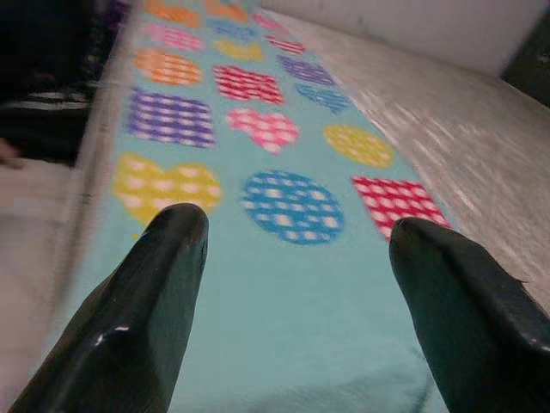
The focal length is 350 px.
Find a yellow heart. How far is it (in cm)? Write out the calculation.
Pixel: (146, 189)
Edge pixels: (112, 185), (218, 201)
Span in the image = √((218 - 112)² + (201 - 185)²) = 107 px
True span ≈ 11.2 cm
Depth = focal length · true span / span in the image = 350 · 11.2 / 107 = 36.6 cm
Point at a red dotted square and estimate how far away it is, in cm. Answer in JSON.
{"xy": [390, 200], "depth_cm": 52.1}
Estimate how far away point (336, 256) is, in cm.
39.1
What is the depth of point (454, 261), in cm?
7.2
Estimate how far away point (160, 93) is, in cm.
54.6
